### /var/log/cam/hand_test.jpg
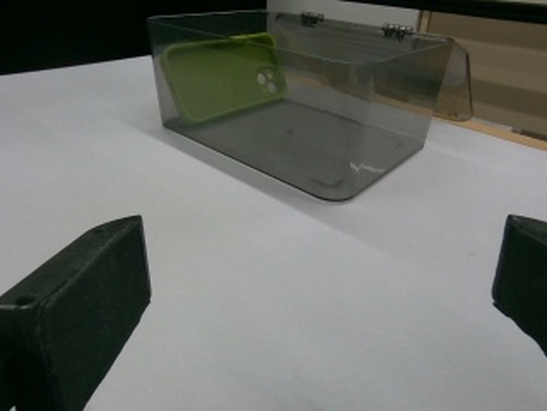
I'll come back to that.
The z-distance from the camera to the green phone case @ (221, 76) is 28.8 centimetres.
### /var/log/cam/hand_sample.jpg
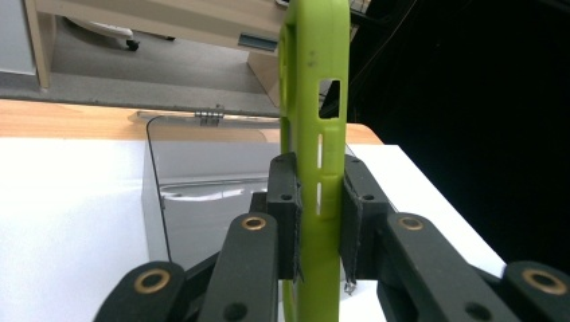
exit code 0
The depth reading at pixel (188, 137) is 31.0 centimetres.
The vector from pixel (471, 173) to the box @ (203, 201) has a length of 125.3 centimetres.
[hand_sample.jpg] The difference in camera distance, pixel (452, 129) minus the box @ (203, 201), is 96.0 centimetres.
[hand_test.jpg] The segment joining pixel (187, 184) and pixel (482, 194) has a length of 23.3 centimetres.
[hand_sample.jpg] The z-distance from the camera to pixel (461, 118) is 126.6 centimetres.
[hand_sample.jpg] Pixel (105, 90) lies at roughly 138.1 centimetres from the camera.
